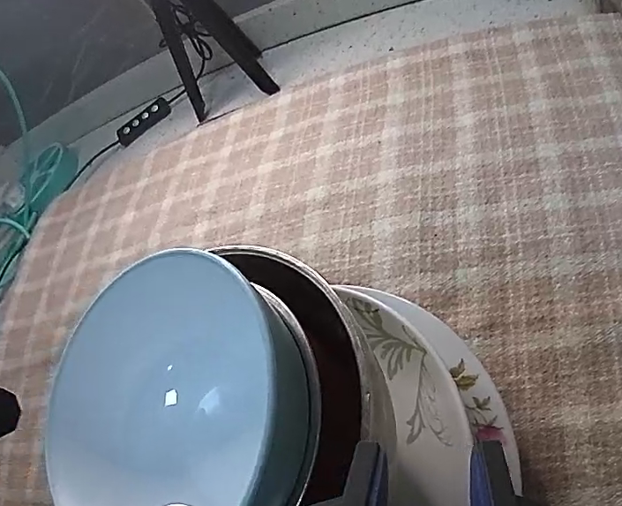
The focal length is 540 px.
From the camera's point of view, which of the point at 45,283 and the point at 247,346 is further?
the point at 45,283

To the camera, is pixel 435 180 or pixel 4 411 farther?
pixel 435 180

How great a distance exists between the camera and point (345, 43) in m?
0.51

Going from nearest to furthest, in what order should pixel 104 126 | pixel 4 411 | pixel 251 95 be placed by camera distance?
1. pixel 4 411
2. pixel 251 95
3. pixel 104 126

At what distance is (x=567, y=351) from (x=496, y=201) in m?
0.10

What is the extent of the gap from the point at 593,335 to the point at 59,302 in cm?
41.8

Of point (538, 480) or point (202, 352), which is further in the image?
point (538, 480)

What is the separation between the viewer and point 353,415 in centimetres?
15.6

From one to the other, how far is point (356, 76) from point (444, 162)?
0.432 feet

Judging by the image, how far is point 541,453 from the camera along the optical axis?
209 millimetres

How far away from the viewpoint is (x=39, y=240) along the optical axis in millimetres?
522

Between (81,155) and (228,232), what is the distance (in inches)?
15.65

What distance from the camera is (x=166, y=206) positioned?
435 mm

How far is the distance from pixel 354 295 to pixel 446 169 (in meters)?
0.12

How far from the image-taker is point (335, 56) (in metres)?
0.51

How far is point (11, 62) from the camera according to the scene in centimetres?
61.0

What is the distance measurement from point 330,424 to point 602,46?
0.32 metres

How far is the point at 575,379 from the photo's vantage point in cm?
21.9

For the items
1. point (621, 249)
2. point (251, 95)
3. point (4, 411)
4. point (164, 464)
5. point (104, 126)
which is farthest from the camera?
point (104, 126)

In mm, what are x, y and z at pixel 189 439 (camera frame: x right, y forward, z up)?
(-42, 169, -59)

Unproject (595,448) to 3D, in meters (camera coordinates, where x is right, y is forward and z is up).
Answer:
(0.119, 0.198, -0.082)

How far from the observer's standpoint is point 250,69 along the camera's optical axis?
493 millimetres

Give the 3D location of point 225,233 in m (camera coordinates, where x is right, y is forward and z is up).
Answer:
(-0.060, 0.378, 0.014)
